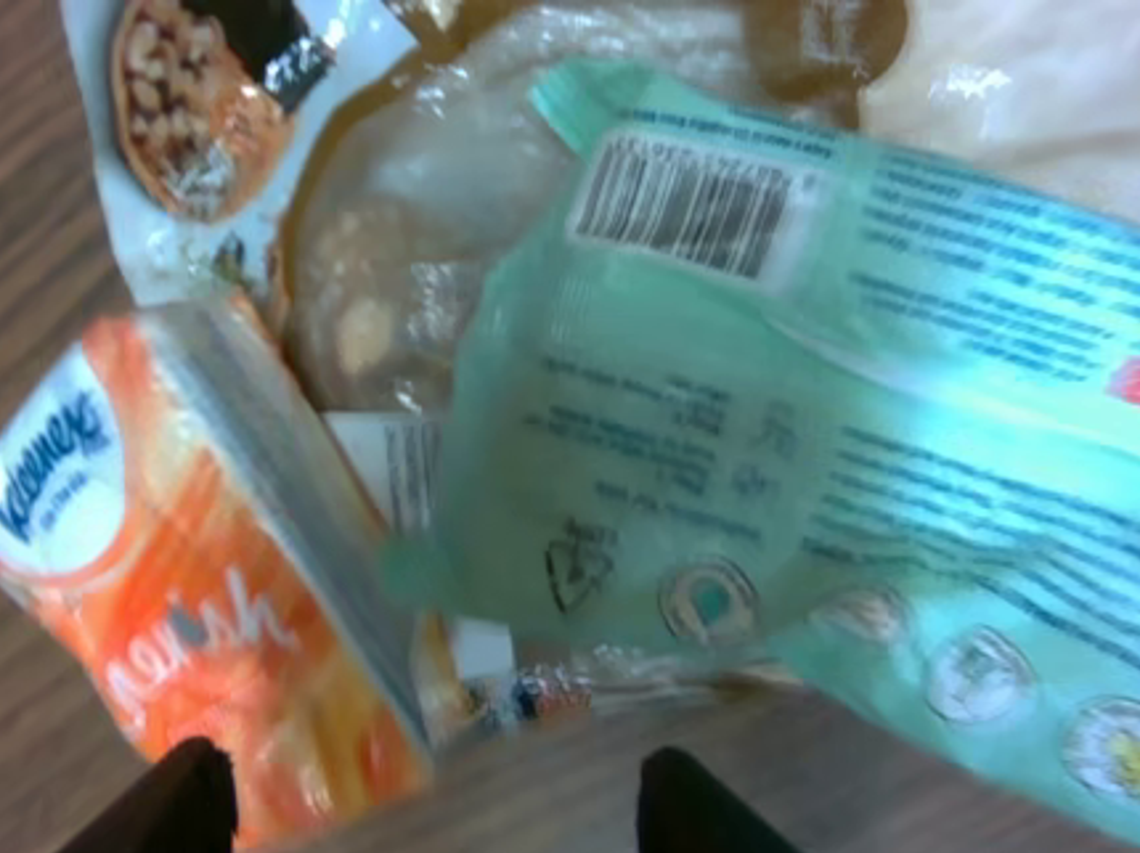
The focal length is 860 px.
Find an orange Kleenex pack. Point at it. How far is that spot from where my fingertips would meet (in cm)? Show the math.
Where the fingertips would meet: at (454, 788), depth ≈ 9.5 cm
Orange Kleenex pack: at (173, 520), depth ≈ 12.0 cm
Ahead = object depth - fingertip depth = 12.0 - 9.5 = 2.5 cm
Right of the fingertips ≈ -3.9 cm
Down from the fingertips ≈ -2.8 cm
Straight-line distance = √(ahead² + right² + down²) = √(2.5² + (-3.9)² + (-2.8)²) = 5.4 cm
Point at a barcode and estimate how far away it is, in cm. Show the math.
Location: (690, 202)
Opposite edges: (591, 179), (784, 228)
Apparent size = √((784 - 591)² + (228 - 179)²) = 199 px
Real size ≈ 2.5 cm
Depth = focal length · real size / apparent size = 860 · 2.5 / 199 = 10.8 cm
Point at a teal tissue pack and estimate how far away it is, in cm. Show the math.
Location: (878, 425)
Opposite edges: (843, 698), (1018, 190)
Apparent size = √((1018 - 843)² + (698 - 190)²) = 537 px
Real size ≈ 6.6 cm
Depth = focal length · real size / apparent size = 860 · 6.6 / 537 = 10.6 cm
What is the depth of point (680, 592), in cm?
10.9
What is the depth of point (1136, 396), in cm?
9.9
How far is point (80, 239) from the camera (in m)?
0.168
